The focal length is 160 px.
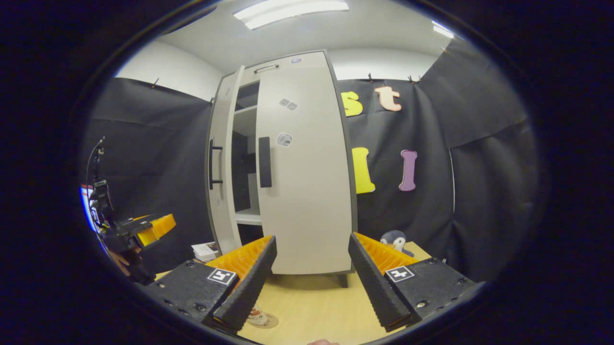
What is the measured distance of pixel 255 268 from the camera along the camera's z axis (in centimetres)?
8.7

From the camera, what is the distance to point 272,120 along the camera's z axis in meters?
0.437

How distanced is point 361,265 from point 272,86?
584 mm

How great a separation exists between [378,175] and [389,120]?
0.410 metres

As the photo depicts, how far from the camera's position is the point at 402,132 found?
32.17 inches

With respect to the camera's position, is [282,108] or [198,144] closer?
[282,108]

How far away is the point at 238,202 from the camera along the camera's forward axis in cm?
68.8

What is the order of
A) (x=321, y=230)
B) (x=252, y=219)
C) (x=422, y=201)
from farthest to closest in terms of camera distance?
1. (x=422, y=201)
2. (x=252, y=219)
3. (x=321, y=230)

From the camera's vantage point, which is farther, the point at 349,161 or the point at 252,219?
the point at 252,219

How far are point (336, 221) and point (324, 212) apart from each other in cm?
4.3

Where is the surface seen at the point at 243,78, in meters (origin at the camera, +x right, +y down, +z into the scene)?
(-0.278, -0.477, 0.498)

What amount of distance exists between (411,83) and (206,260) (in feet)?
5.653

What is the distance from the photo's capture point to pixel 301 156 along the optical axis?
419 mm

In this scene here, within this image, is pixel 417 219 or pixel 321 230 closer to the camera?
pixel 321 230

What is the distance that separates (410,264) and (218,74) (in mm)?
2396

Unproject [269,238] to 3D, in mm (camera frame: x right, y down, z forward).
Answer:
(-39, 73, 142)

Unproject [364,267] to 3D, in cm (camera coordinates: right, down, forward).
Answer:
(4.3, 7.9, 9.3)

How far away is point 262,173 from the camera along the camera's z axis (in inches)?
16.11

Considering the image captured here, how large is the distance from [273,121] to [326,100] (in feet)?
0.593

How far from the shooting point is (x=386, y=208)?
873mm

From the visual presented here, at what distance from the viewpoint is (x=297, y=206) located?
413 mm

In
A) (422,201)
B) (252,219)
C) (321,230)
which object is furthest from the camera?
(422,201)

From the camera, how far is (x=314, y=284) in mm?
487
